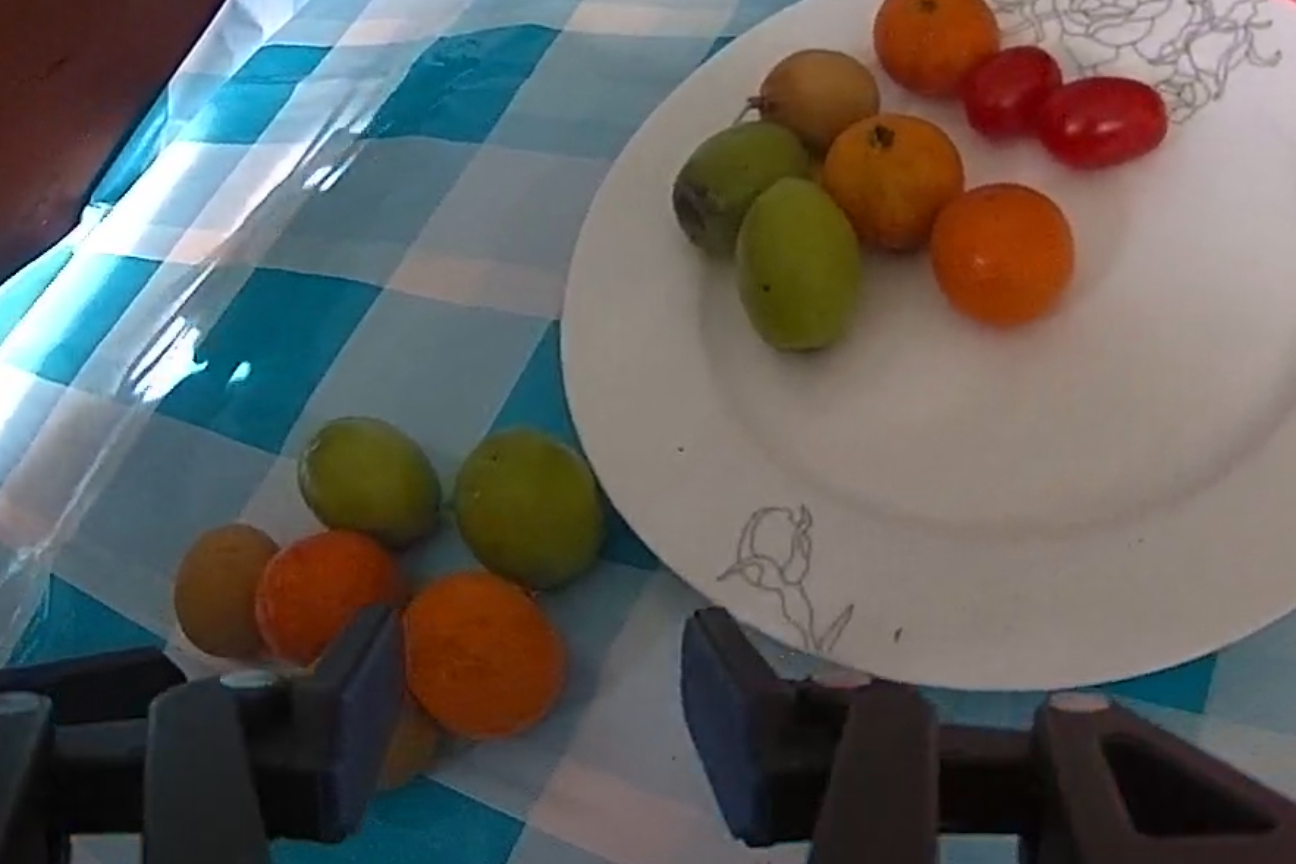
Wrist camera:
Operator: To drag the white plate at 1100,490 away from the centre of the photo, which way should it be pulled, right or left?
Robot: Right
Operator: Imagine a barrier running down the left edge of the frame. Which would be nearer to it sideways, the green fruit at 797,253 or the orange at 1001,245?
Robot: The green fruit
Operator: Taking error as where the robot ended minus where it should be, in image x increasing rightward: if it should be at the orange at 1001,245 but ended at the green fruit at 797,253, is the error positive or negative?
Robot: Negative
